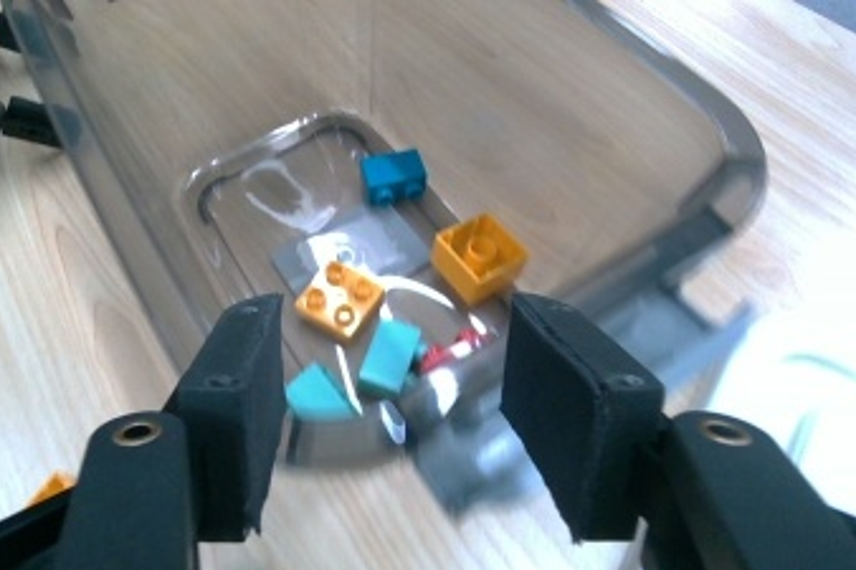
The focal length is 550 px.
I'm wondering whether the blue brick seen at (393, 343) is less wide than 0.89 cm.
no
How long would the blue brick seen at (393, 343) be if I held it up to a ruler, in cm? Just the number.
3.4
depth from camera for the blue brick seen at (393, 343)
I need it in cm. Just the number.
24.2
